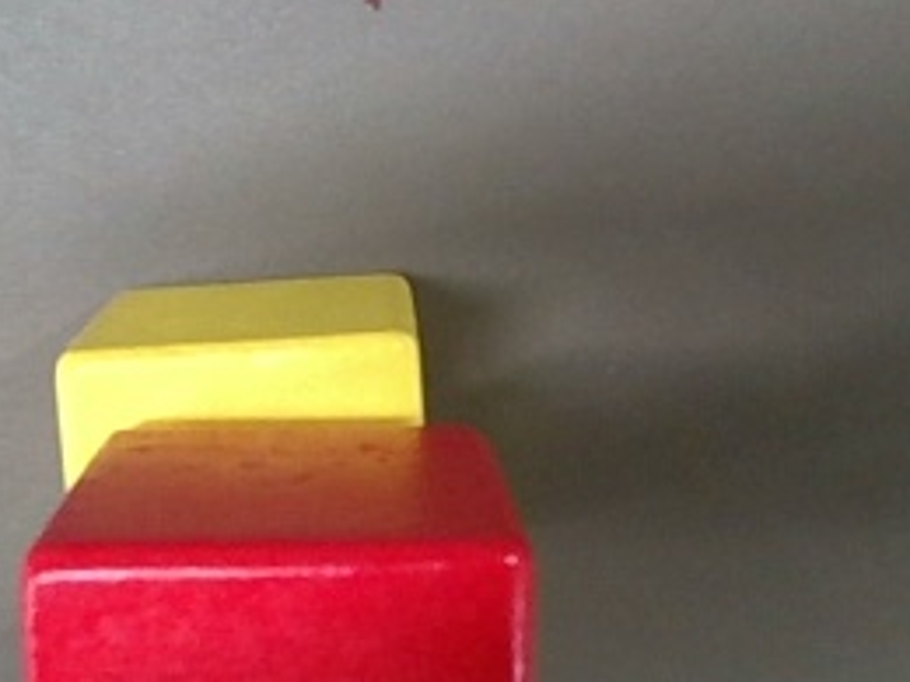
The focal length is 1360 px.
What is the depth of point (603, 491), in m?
0.238
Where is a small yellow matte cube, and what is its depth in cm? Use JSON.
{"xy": [243, 368], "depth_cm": 18.9}
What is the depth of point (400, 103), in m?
0.226
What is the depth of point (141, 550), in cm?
13.6
